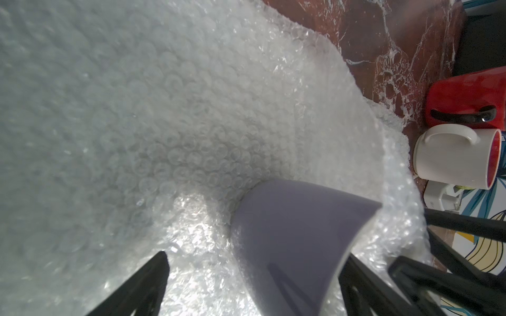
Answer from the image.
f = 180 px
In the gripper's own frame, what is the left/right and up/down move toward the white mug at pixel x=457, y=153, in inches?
Right 12.0 inches, then down 1.0 inches.
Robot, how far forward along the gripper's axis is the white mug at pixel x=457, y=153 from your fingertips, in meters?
0.174 meters.
